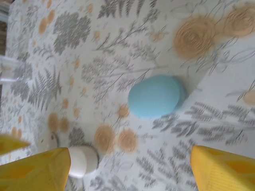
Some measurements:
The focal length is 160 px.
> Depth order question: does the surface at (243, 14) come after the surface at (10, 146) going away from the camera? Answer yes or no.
No.
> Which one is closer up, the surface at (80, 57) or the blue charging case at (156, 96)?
The blue charging case at (156, 96).
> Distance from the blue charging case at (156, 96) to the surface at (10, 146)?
17.8 centimetres.
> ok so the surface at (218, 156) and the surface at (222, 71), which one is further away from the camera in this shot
The surface at (222, 71).
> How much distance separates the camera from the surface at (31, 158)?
7.6 centimetres.
